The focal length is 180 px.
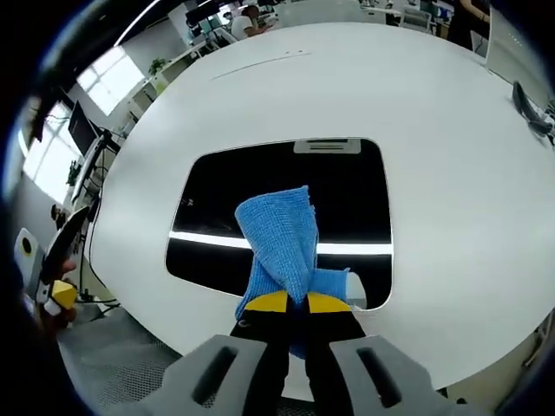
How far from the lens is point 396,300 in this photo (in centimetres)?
11.1

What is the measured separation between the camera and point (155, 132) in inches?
14.17

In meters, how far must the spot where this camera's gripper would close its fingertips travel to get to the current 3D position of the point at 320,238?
0.040

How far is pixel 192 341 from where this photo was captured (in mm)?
137

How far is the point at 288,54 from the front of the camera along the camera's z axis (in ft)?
1.108

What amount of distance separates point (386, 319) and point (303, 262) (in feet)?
0.281

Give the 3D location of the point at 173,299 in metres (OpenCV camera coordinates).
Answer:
(-0.129, 0.100, 0.161)

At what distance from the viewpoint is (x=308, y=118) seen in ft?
0.679

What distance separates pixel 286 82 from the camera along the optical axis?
26.3 centimetres

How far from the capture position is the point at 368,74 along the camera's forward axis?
0.229 metres

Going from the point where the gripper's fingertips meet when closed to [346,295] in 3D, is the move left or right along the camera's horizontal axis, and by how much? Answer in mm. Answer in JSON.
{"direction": "right", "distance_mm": 32}

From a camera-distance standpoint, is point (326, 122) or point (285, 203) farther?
point (326, 122)

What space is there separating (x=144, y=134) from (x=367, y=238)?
2.055ft

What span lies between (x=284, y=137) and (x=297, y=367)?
235 millimetres

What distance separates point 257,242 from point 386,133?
178 millimetres

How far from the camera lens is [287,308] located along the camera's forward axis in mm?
84

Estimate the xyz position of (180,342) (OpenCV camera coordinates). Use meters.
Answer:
(-0.119, 0.147, 0.139)

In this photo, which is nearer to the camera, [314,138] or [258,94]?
[314,138]

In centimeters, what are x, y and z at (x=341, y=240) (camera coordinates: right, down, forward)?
(4.2, 2.3, 13.7)

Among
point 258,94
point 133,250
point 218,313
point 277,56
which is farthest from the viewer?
point 277,56

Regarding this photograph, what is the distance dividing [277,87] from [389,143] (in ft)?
0.690

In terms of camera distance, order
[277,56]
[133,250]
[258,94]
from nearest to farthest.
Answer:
[133,250] → [258,94] → [277,56]

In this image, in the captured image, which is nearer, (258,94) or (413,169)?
(413,169)

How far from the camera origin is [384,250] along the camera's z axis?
0.406ft

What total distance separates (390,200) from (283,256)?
10.5 centimetres

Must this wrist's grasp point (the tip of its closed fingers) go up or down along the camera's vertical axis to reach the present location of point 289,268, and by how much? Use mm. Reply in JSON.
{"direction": "up", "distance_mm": 23}

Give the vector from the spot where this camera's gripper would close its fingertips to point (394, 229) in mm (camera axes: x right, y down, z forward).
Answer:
(77, -41, 4)
